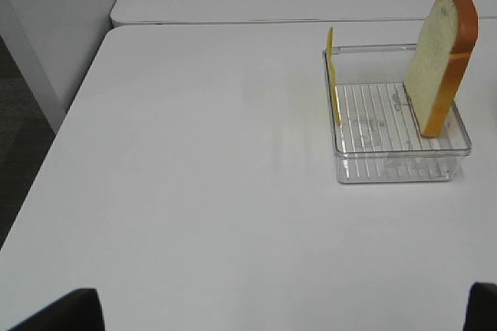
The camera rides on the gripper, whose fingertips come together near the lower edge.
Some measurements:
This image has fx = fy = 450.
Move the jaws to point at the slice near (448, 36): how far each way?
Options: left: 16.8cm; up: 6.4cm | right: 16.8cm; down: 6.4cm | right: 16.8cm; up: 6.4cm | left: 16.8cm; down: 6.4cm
right: 16.8cm; up: 6.4cm
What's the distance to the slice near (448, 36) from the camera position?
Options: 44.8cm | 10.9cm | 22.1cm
44.8cm
